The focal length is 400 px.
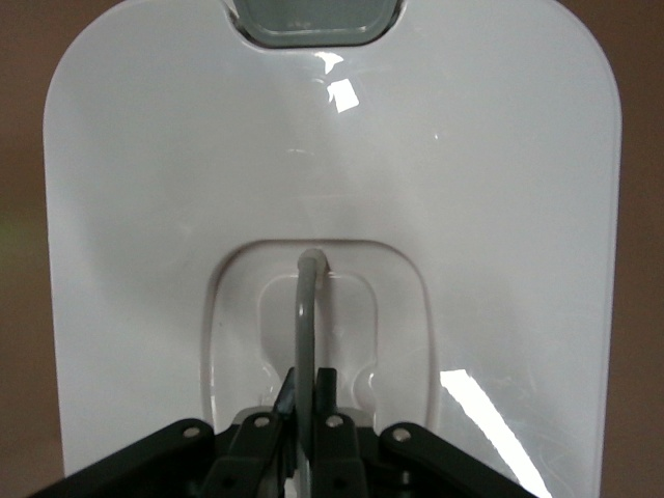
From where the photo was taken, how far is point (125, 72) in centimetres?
15.6

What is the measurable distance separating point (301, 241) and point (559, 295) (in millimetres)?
103

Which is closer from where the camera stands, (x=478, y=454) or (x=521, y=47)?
(x=521, y=47)

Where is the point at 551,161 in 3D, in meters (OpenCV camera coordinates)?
(0.081, -0.035, 0.150)

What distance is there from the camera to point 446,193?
0.154 m

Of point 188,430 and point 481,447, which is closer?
point 188,430

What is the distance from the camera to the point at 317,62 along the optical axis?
15.0cm

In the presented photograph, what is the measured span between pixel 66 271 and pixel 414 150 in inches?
5.95

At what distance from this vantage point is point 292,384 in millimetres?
142

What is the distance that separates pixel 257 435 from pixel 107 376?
9.9 centimetres

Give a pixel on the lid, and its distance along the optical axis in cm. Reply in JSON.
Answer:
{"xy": [311, 156], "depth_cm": 15.6}

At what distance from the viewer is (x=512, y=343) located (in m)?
0.159

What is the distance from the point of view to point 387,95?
15.1cm

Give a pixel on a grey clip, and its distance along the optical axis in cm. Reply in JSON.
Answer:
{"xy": [311, 21], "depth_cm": 14.8}

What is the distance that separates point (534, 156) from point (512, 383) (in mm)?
90

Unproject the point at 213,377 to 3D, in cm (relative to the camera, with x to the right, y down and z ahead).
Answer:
(-5.2, 5.3, 17.1)

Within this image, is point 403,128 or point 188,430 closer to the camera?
point 188,430

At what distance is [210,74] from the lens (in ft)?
0.506

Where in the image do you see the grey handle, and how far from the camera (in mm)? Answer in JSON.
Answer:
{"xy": [304, 311], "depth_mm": 148}

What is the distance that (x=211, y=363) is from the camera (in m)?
0.170
